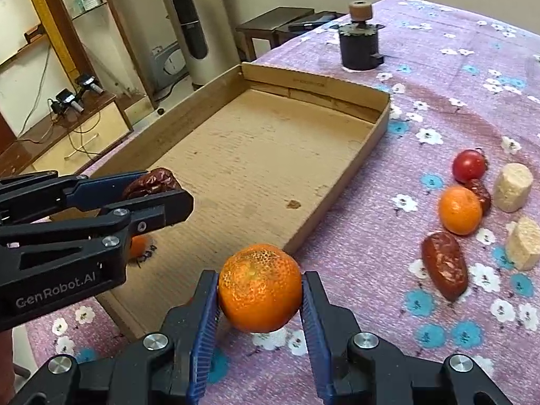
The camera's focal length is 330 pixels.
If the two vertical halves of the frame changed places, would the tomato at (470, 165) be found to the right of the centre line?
no
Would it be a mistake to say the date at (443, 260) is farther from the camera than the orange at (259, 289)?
no
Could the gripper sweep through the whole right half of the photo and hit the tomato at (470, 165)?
yes
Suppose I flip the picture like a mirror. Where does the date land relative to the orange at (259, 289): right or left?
left
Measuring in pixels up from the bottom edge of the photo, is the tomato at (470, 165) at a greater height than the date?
yes
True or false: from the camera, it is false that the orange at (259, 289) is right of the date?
true
